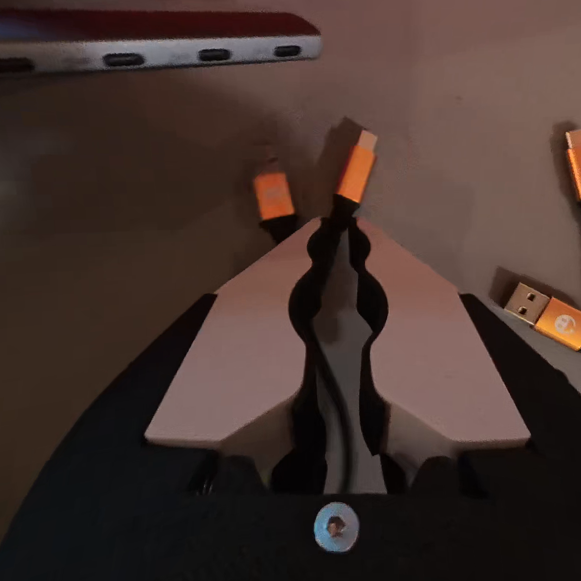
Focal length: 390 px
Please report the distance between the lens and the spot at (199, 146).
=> 16.4cm
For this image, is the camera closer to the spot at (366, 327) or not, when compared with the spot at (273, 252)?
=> no
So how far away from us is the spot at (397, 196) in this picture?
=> 14.9cm
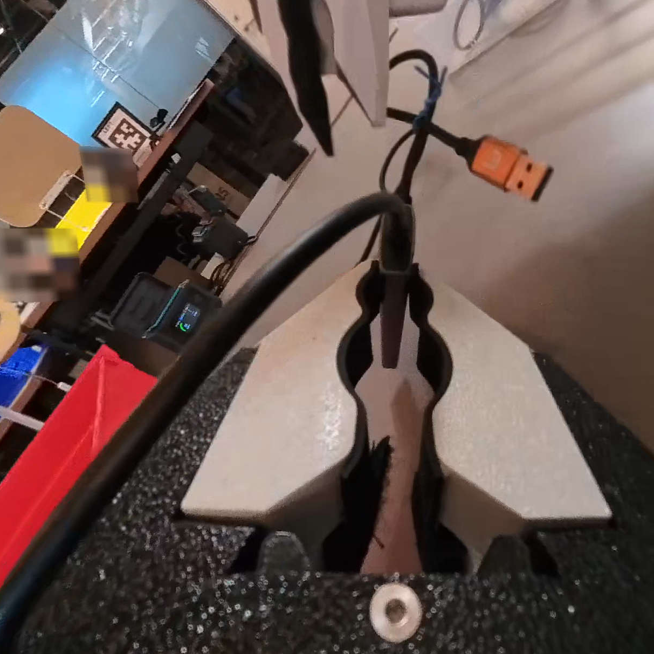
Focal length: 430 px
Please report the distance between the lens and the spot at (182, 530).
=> 6.7cm
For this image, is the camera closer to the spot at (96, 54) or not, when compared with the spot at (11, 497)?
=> no
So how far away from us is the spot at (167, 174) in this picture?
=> 173.3cm
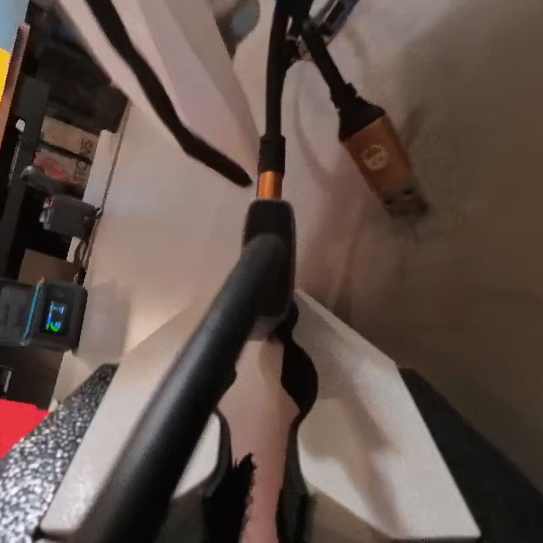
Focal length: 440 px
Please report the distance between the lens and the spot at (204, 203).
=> 28.9cm
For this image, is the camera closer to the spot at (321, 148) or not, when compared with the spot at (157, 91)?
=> no
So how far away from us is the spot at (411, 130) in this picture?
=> 15.8cm
